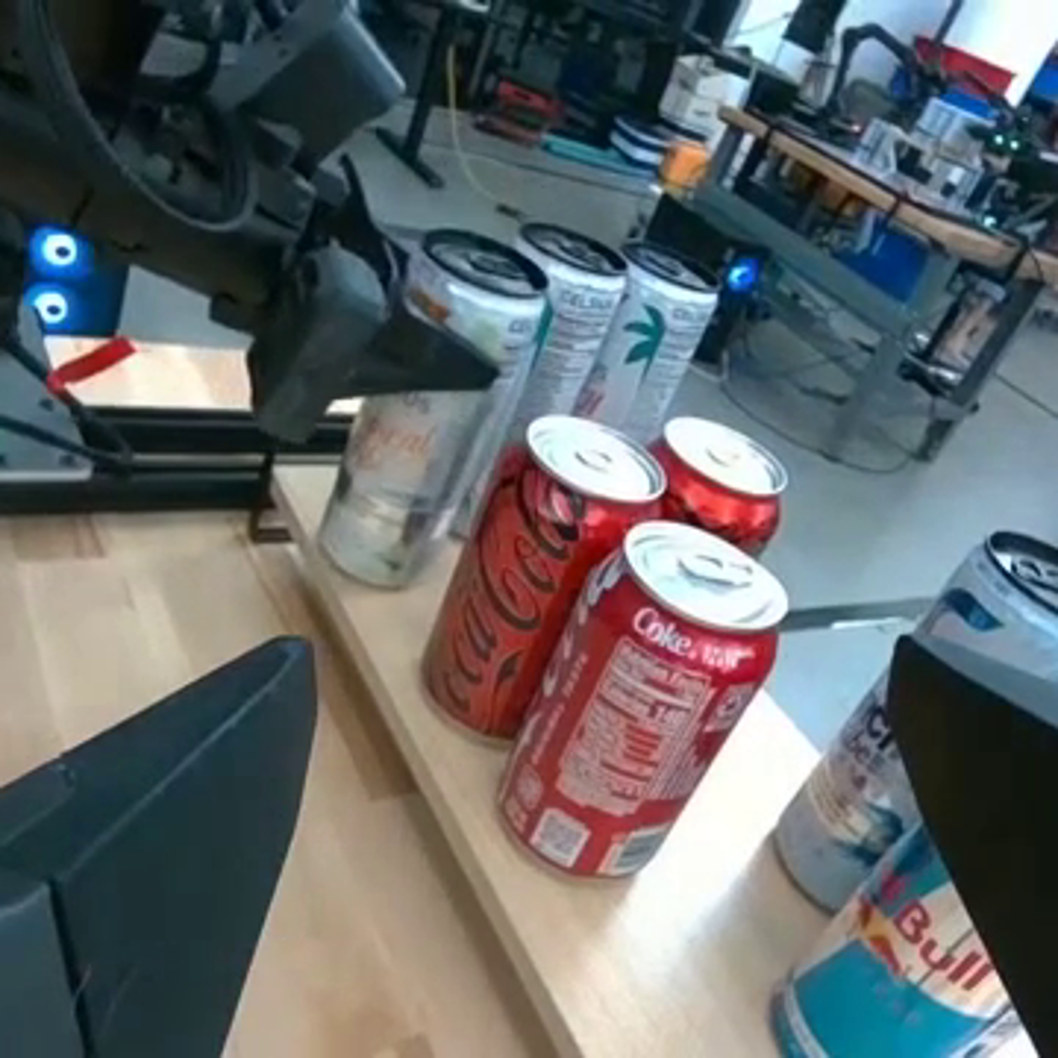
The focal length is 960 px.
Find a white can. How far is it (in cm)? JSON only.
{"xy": [477, 283], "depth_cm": 37.0}
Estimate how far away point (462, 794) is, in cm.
36.2
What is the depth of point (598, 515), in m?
0.329
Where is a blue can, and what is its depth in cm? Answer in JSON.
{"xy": [889, 994], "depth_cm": 28.3}
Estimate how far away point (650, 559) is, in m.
0.303
